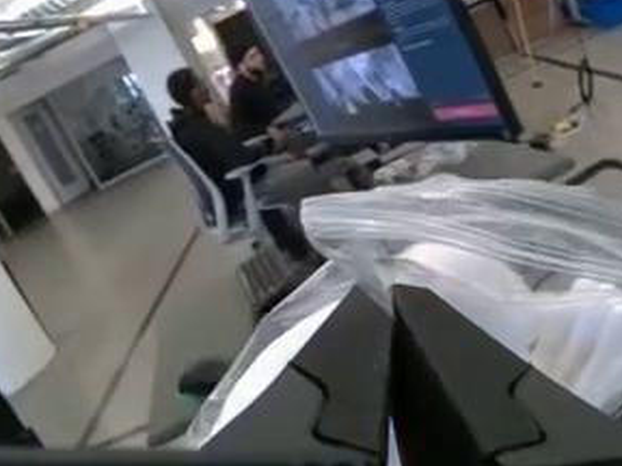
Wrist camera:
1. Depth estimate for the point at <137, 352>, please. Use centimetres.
Somewhere near 384.1 centimetres.
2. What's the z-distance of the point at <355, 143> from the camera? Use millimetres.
The point at <355, 143> sits about 1360 millimetres away.
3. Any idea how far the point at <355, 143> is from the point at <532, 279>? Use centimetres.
Roughly 124.0 centimetres in a straight line.
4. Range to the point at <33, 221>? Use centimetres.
It's roughly 552.3 centimetres from the lens.
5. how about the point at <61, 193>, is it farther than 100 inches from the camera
yes
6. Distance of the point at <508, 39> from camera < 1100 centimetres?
yes
